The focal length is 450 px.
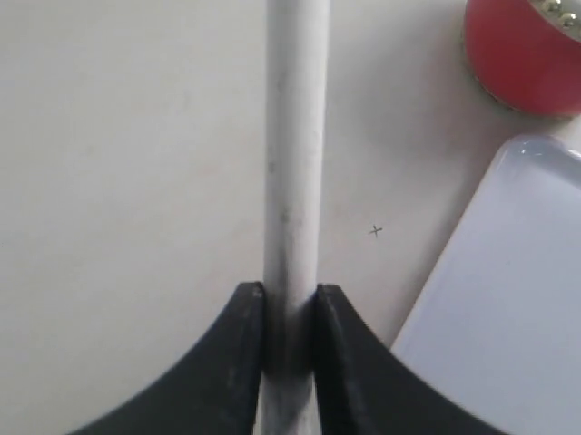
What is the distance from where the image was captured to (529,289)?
0.308 metres

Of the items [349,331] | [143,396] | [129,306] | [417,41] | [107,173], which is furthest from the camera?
[417,41]

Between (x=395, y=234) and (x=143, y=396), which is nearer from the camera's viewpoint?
(x=143, y=396)

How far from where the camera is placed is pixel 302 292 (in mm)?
105

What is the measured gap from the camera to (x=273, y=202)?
4.15 inches

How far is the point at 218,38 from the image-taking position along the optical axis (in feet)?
1.180

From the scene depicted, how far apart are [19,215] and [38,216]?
0.54 inches

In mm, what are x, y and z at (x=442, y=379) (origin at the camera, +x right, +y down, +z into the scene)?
(100, 118, 293)

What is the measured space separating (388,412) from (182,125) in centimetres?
30.5

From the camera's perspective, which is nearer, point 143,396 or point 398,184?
point 143,396

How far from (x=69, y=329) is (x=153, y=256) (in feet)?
0.234

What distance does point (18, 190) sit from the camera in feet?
1.077

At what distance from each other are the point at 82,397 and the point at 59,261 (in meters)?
0.092

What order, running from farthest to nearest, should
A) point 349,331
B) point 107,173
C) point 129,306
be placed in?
point 107,173 → point 129,306 → point 349,331

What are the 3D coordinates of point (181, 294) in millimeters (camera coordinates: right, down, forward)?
(-74, 67, 309)

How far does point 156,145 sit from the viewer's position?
0.337 m

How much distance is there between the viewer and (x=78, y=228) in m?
0.321

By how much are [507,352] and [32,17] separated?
43.6cm

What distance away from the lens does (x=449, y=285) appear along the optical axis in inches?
12.11

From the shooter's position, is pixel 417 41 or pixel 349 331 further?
pixel 417 41

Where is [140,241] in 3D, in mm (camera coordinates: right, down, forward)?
(-105, 31, 318)

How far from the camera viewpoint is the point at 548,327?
30.2 centimetres

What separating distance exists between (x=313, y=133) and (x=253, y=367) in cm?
5.2
